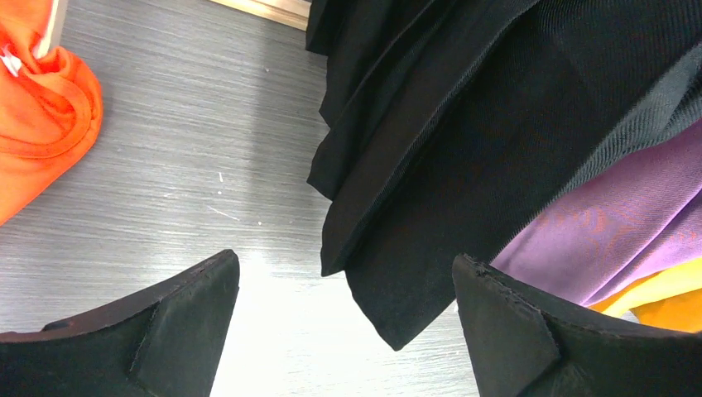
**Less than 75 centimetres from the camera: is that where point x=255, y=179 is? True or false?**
true

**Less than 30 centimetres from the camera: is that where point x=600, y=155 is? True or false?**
true

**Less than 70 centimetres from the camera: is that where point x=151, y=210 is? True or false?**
true

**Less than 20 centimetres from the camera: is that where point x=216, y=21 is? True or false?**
false

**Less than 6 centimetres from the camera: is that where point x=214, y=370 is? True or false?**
false

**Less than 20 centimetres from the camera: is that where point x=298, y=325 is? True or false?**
false

